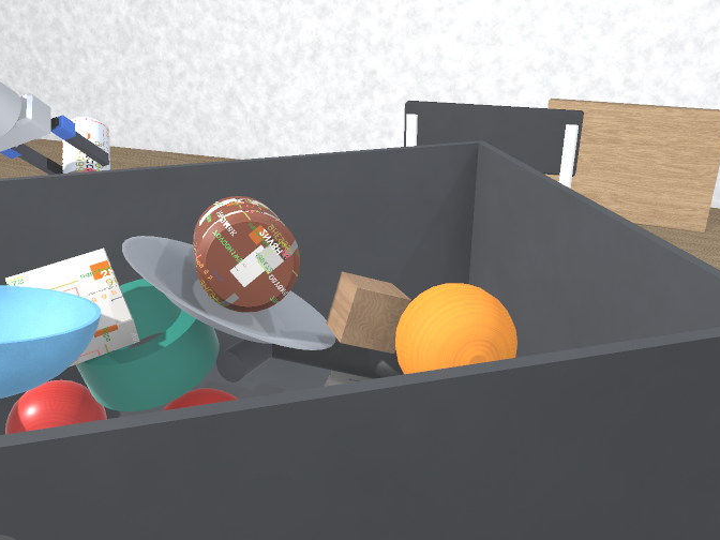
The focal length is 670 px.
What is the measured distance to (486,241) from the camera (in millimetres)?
696

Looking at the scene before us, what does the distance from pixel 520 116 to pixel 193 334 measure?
1249mm

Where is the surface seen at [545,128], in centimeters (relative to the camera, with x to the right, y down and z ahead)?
(43.0, -32.9, 155.6)

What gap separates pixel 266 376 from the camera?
0.686 metres

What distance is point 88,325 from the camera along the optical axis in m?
0.391

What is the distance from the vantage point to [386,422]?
301 mm

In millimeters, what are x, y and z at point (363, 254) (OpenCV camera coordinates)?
(4, -16, 706)

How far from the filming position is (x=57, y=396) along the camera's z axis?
52.6 centimetres

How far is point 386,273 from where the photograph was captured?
0.723 metres

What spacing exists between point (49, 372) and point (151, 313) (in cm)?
18.2

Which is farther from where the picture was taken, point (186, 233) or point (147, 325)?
point (186, 233)

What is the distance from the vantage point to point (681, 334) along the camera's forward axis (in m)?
0.335

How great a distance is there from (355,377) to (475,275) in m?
0.246

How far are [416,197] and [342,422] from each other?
430 mm

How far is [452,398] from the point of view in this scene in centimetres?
30.5

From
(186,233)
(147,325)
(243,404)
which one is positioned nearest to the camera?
(243,404)
